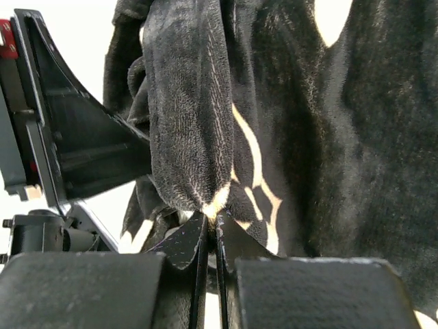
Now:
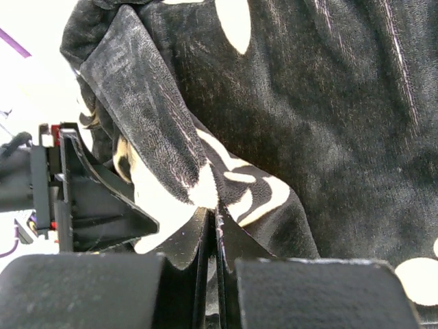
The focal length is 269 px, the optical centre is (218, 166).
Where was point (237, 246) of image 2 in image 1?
on the gripper
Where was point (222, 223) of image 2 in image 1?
on the gripper
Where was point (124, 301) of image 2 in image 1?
on the gripper
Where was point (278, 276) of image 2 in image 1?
on the gripper
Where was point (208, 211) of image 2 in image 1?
moved
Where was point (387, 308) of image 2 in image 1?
on the gripper
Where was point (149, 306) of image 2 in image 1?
on the gripper
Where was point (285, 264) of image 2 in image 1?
on the gripper
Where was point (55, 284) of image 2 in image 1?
on the gripper
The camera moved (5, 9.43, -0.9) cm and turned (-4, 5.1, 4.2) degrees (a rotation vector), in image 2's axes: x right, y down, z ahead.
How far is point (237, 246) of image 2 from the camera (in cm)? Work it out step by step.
Match in image 1: it moves with the camera, so can't triangulate
Estimated depth ≈ 8.3 cm
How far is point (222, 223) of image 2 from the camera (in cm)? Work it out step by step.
Match in image 1: it moves with the camera, so can't triangulate
Estimated depth ≈ 10.6 cm
